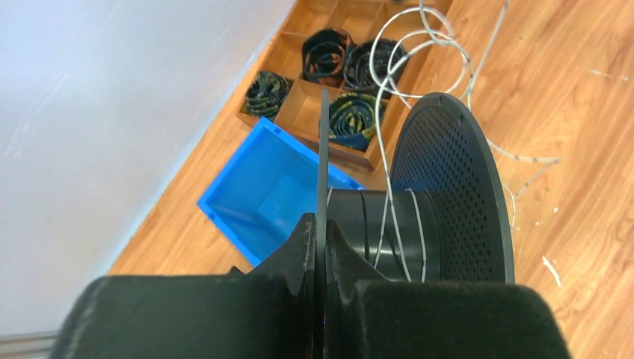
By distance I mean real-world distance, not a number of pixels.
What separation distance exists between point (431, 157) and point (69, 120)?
1.739 feet

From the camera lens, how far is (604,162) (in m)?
0.376

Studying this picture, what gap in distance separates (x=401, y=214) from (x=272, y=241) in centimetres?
33.8

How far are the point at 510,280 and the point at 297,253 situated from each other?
0.073 metres

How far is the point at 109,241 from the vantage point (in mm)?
611

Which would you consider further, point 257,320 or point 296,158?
point 296,158

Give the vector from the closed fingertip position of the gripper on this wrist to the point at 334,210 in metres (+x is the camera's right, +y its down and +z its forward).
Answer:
(0.007, -0.004, 0.024)

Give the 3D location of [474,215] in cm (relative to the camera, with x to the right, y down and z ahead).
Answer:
(6.3, 1.3, 13.3)

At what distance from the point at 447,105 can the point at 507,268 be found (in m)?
0.085

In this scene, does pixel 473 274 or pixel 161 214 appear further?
pixel 161 214

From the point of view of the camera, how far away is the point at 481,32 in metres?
0.487

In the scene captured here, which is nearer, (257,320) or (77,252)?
(257,320)

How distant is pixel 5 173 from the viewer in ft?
1.462

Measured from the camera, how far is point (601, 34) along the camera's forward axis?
42.2cm

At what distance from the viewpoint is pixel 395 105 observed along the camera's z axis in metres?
0.459

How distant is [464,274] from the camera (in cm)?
13.6

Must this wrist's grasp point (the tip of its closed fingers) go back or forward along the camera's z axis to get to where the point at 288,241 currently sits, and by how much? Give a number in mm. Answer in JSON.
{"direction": "back", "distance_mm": 40}

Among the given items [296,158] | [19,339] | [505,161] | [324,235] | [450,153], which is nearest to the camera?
[324,235]

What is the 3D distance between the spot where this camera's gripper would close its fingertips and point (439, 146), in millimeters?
74

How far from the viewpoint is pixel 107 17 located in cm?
44.5

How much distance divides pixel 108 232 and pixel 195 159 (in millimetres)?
211

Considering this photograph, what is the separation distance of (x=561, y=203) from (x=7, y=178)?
73.2cm

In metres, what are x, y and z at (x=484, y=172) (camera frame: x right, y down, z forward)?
(0.063, -0.004, 0.125)

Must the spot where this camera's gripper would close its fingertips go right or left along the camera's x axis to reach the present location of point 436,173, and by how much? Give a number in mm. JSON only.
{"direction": "right", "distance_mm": 60}

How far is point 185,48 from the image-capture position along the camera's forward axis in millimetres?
544

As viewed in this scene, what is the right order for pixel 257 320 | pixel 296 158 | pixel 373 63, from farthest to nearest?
pixel 296 158
pixel 373 63
pixel 257 320

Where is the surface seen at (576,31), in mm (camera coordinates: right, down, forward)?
(347, -206, 435)
